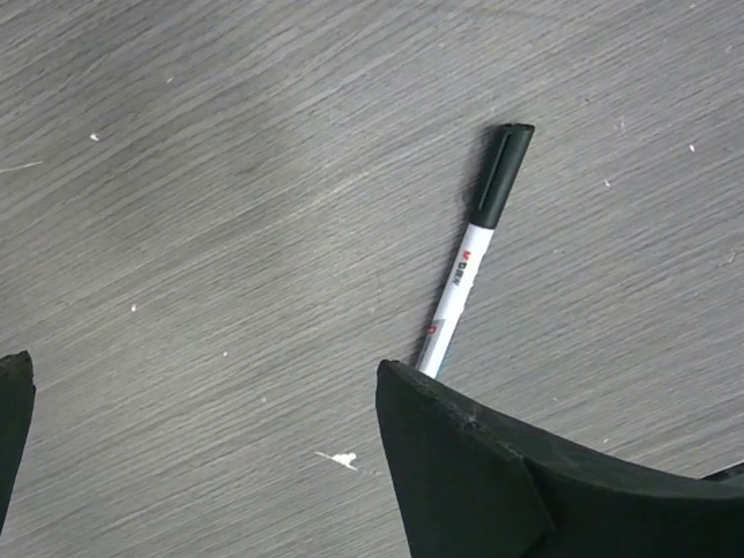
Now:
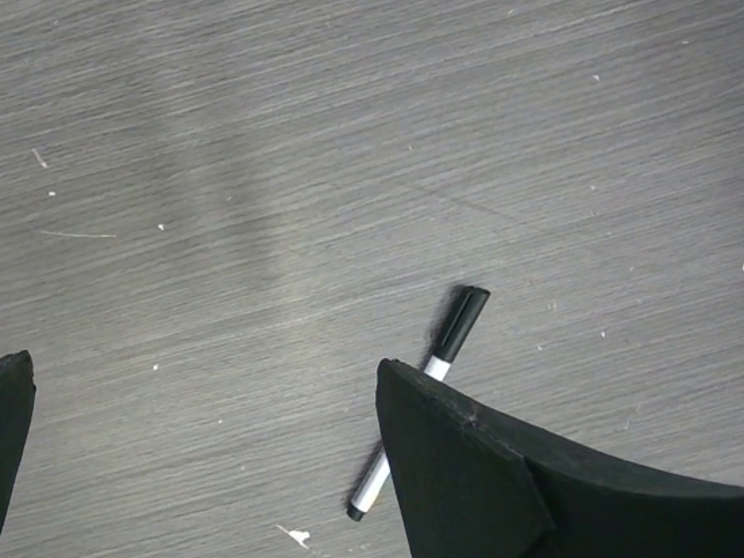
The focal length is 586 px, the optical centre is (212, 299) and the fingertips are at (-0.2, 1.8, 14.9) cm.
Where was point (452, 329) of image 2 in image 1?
[490, 187]
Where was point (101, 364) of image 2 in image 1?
[70, 318]
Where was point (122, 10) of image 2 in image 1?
out of view
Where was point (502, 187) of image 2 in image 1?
out of view
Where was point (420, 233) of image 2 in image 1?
[429, 67]
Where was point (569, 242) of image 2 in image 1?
[636, 32]
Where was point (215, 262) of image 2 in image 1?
[173, 166]
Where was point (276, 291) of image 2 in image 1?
[257, 185]
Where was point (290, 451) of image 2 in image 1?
[316, 371]
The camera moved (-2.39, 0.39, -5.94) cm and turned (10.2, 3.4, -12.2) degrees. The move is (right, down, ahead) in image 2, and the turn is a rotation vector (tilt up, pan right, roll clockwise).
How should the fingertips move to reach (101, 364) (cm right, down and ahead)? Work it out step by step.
Match in image 1: (70, 318)
Lens distortion: small
With the camera's turn undone = (70, 318) rotated by (-10.2, -3.4, 12.2) degrees = (18, 389)
Parallax in x = 18 − 101 = -83 px
Pixels from centre = 18 − 212 = -194 px
Depth = (focal length × move right − pixels from centre × move ahead) / parallax = (586 × (-2.39) − (-194) × (-5.94)) / (-83) = (-1400.54 − 1152.36) / (-83) = -2552.9 / (-83) = 30.8 cm
Right of the camera = (x − centre x) × depth / focal length = (101 − 212) × 30.8 / 586 = -5.8 cm
Down from the camera = (y − centre y) × depth / focal length = (364 − 299) × 30.8 / 586 = 3.4 cm
From the fingertips = (right, down, depth) − fingertips = (-5.8, 3.4, 30.8) − (-0.2, 1.8, 14.9) = (-5.6, 1.6, 15.9) cm
Between the fingers? no
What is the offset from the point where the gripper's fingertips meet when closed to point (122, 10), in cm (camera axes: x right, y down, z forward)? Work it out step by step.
Match in image 1: out of view, so can't triangulate
Depth ≈ 27.2 cm
Right of the camera ≈ -4.3 cm
Down from the camera ≈ -13.6 cm
From the fingertips = (right, down, depth) − fingertips = (-4.3, -13.6, 27.2) − (-0.2, 1.8, 14.9) = (-4.1, -15.4, 12.3) cm
Between the fingers? no
